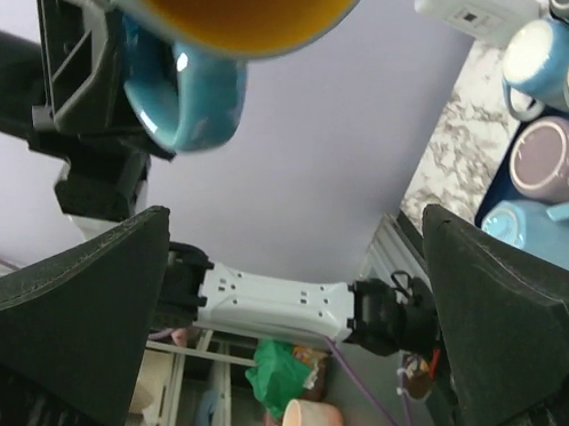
With the camera's rightward direction counted as positive, is the sideways correction the gripper needs to line up with the mug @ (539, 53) negative or positive? Answer in JSON. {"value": "positive"}
If you had to point to where the mug isn't, would you point left or right of centre? Answer in JSON. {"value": "left"}
